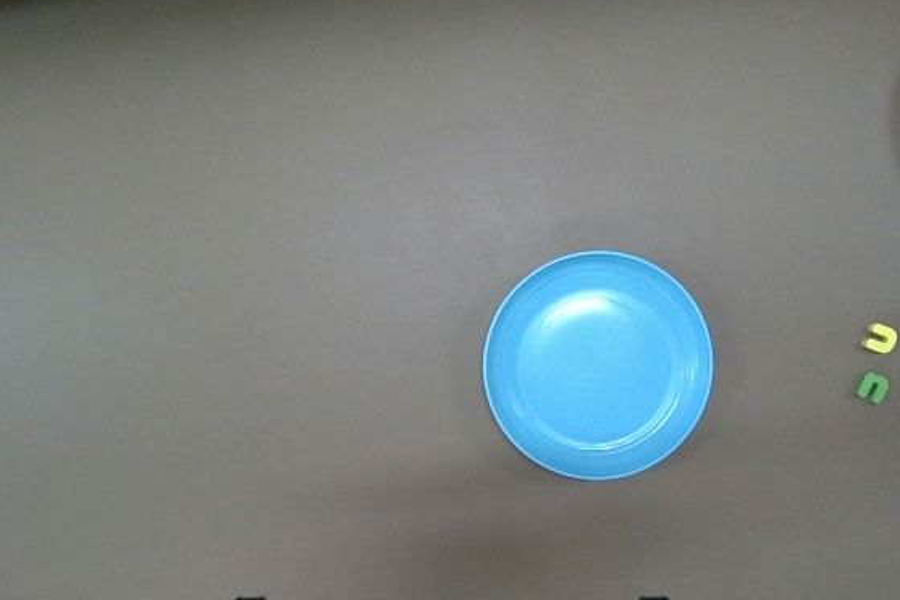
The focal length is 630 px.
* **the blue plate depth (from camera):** 55.4 centimetres
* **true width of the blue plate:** 19.6 centimetres
